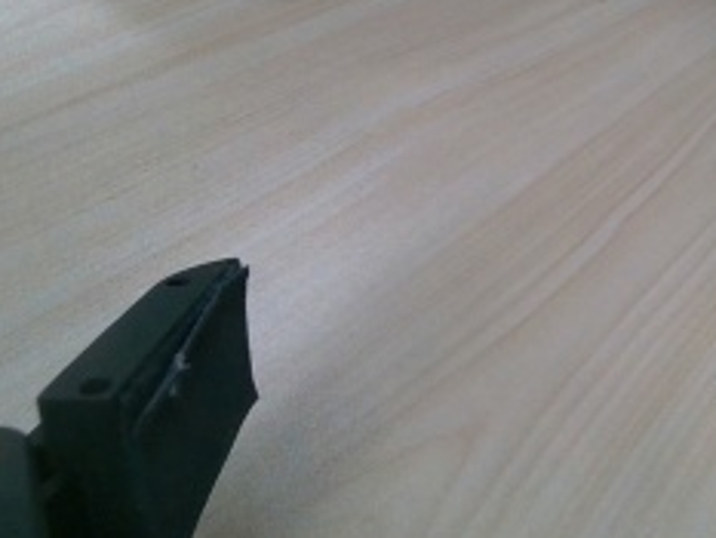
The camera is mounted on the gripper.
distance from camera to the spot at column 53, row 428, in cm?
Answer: around 6.7 centimeters
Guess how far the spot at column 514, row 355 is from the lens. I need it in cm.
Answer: around 16.4 centimeters
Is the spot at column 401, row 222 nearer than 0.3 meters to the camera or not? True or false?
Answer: true
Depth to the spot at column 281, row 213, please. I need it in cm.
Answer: around 16.8 centimeters
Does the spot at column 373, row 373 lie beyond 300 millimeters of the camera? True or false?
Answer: false
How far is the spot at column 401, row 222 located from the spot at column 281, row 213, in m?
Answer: around 0.031 meters
